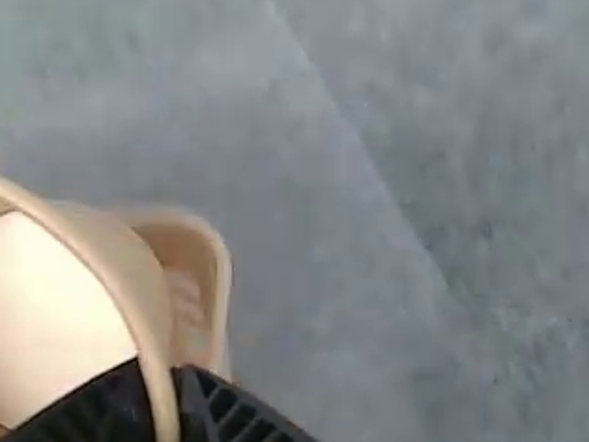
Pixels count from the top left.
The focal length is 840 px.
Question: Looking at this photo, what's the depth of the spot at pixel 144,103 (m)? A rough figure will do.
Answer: 0.41

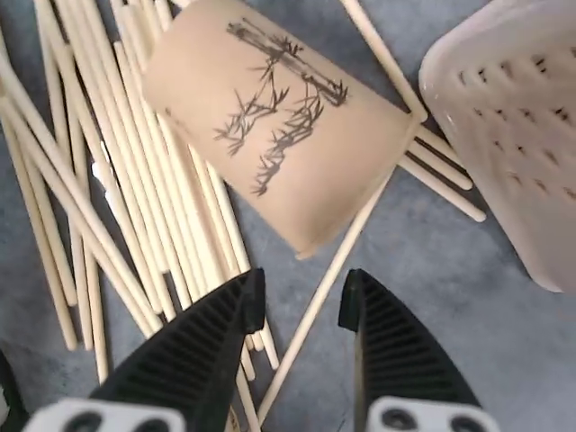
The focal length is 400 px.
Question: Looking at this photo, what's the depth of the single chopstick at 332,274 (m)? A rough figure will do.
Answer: 0.22

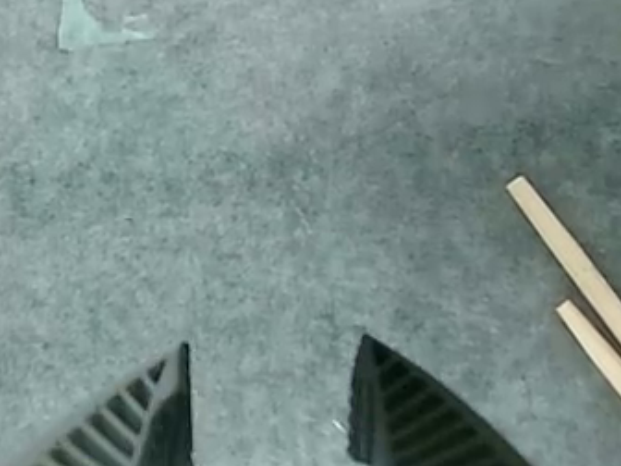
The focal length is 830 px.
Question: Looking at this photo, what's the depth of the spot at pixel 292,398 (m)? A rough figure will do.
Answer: 0.21

